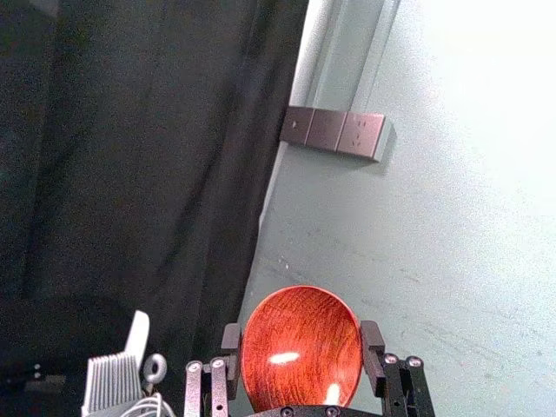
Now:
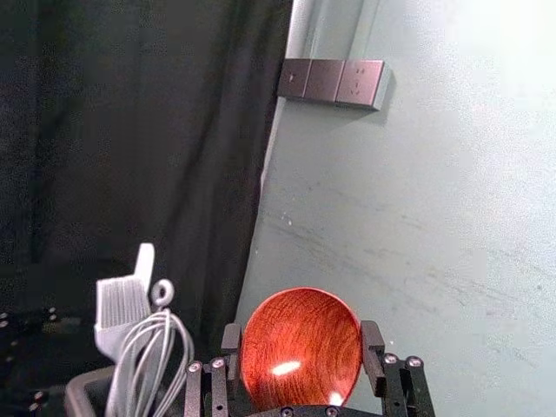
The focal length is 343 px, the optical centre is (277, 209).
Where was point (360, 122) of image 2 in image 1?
[360, 172]
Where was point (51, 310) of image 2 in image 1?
[36, 367]
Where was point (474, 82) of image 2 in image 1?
[472, 143]
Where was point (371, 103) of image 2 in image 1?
[372, 155]
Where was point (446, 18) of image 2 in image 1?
[445, 80]
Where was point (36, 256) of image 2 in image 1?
[26, 292]
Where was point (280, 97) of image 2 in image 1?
[282, 142]
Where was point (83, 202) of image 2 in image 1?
[80, 239]
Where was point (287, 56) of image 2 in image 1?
[290, 104]
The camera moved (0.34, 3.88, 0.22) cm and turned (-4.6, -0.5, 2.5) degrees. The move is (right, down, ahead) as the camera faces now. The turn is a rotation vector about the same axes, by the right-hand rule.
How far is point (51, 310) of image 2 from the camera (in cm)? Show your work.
In image 1: (36, 367)
Lens distortion: small
With the camera's turn undone = (36, 367) rotated by (4.6, 0.5, -2.5) degrees = (55, 344)
Shift in y = 344 - 310 = 34 px
Pixels from centre = 344 - 209 = 135 px
Depth = (focal length * move down - pixels from centre * move ahead) / shift = (343 * 3.88 - 135 * 0.22) / 34 = (1330.84 - 29.7) / 34 = 1301.14 / 34 = 38.3 cm
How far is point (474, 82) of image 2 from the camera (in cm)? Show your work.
In image 1: (472, 143)
Lens distortion: small
With the camera's turn undone = (472, 143) rotated by (4.6, 0.5, -2.5) degrees = (476, 105)
Shift in y = 105 - 82 = 23 px
Pixels from centre = 105 - 209 = -104 px
Depth = (focal length * move down - pixels from centre * move ahead) / shift = (343 * 3.88 - (-104) * 0.22) / 23 = (1330.84 - (-22.88)) / 23 = 1353.72 / 23 = 58.9 cm
